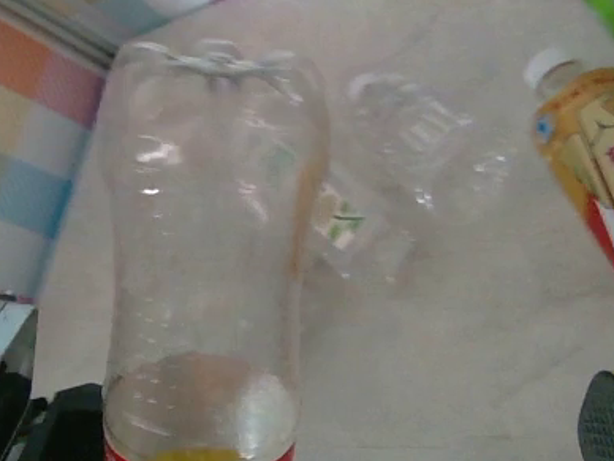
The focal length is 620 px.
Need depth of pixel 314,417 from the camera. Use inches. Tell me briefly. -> The distance between the lens and pixel 314,417 is 17.7 inches.
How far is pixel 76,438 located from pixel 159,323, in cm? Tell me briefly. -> Pixel 159,323 lies at a distance from pixel 76,438 of about 9.4 centimetres.
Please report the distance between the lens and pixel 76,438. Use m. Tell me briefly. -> In camera coordinates, pixel 76,438 has a depth of 0.240 metres.
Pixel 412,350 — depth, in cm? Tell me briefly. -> From the lens, pixel 412,350 is about 41.6 centimetres away.
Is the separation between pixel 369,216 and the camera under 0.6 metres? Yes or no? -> Yes
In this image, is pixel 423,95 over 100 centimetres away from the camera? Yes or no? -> No
